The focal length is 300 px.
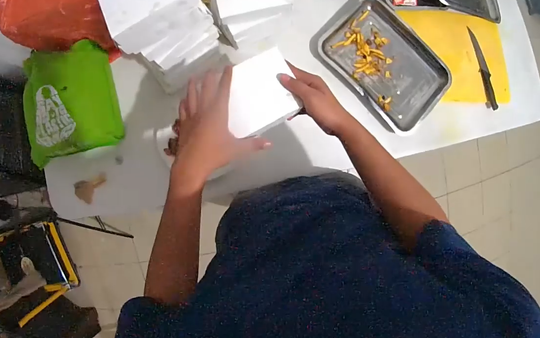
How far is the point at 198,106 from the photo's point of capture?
1.561 feet

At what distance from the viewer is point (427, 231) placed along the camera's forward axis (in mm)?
360

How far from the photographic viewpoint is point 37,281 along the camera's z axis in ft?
3.325

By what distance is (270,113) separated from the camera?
1.633 ft

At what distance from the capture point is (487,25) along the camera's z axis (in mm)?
775

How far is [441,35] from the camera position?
778 millimetres

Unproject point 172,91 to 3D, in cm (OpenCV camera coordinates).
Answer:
(-25.5, -20.1, 74.3)

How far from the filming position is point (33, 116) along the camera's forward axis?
1.947ft

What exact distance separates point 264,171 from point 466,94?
0.681 metres

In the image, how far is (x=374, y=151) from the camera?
1.530ft

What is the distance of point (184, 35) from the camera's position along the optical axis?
1.876 ft

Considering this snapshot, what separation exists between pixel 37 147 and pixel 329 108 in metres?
0.716

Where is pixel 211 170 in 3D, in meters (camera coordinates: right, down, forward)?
(-0.089, 0.003, 0.453)

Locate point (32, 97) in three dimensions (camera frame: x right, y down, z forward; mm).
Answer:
(-613, -179, 587)
